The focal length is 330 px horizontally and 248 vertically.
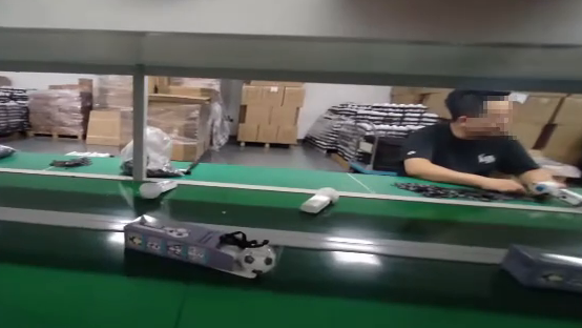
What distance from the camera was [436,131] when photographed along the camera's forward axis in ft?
5.914

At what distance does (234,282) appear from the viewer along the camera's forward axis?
1.800ft

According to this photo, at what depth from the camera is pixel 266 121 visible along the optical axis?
559.3 centimetres

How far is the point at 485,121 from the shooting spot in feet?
5.157

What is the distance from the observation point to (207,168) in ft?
4.437

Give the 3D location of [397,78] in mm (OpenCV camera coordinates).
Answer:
(332, -370, 1252)

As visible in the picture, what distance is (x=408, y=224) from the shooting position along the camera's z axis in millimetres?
1773

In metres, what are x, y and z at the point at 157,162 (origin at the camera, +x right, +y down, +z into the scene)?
(-0.478, -0.013, 1.129)

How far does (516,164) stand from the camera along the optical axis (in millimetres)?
1797

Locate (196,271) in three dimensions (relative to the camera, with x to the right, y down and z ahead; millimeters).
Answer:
(-169, 262, 568)

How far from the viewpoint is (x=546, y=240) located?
142.6 centimetres

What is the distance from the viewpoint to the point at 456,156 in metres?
1.722
